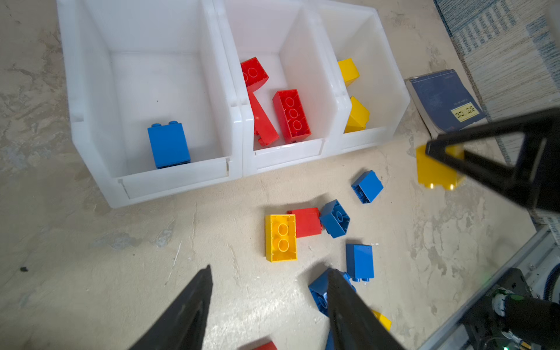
Operator: Suppose the red lego at (288, 108) is moved to where the blue lego at (168, 141) now sits. Which way does it go in the image, right or left?
A. left
B. right
Robot: A
Operator: Were the wrist camera rolled upside down about its lens axis, would the red lego at (288, 108) show up to the left or right of the blue lego at (168, 141)?
A. right
B. left
Robot: B
Operator: Looking from the bottom of the picture upward, is the blue lego at (168, 141) seen earlier than the yellow brick at (281, 224)?
A. yes
B. no
Robot: B
Operator: If a horizontal line swept up the image from its bottom edge, which would it touch first, the yellow brick at (281, 224) or the blue lego at (168, 141)?
A. the yellow brick
B. the blue lego
Robot: A
